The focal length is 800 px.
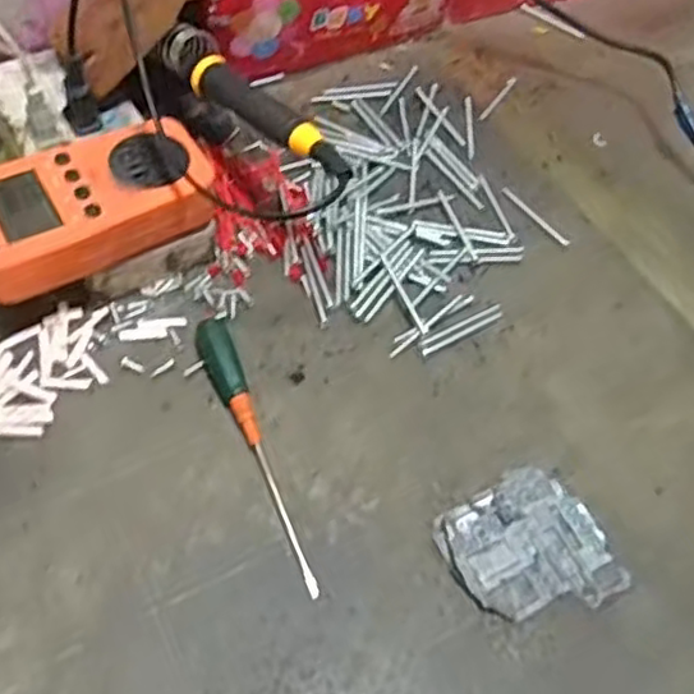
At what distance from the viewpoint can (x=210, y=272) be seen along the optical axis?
45.5 centimetres

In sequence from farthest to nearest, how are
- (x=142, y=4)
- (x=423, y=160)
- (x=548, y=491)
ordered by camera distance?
1. (x=423, y=160)
2. (x=142, y=4)
3. (x=548, y=491)

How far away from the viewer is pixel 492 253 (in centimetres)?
48.9

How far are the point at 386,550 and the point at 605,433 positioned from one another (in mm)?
137

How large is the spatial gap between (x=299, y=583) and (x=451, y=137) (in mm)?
318

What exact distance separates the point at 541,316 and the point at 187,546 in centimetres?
23.7

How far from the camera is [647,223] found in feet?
1.758

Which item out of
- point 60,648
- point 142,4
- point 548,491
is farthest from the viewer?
point 142,4

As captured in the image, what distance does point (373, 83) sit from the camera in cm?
57.3

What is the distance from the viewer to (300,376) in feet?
1.413

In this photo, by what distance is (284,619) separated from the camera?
361mm

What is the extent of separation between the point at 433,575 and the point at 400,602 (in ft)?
0.066

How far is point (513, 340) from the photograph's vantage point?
46.2cm

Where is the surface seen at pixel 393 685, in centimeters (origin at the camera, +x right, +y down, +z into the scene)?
(1.8, 14.2, 35.6)

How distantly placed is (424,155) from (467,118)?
0.166 ft

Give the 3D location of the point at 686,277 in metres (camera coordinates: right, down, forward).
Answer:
(0.208, -0.044, 0.509)

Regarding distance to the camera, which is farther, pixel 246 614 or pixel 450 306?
pixel 450 306

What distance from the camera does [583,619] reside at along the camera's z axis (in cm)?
38.1

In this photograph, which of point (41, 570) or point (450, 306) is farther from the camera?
point (450, 306)

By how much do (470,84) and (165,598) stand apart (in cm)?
42.2

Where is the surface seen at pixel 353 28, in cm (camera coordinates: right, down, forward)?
(0.4, -22.8, 55.6)

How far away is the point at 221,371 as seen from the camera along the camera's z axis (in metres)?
0.411
